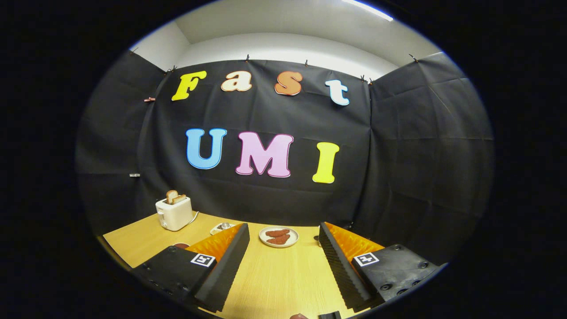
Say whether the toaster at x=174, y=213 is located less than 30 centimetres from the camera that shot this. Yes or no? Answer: no
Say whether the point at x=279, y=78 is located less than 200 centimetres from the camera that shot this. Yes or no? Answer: yes
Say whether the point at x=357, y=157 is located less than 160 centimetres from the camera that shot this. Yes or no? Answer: yes
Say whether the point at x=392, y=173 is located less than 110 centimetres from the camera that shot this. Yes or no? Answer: yes
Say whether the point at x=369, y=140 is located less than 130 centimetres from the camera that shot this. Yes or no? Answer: yes
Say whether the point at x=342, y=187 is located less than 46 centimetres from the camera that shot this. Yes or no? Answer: no
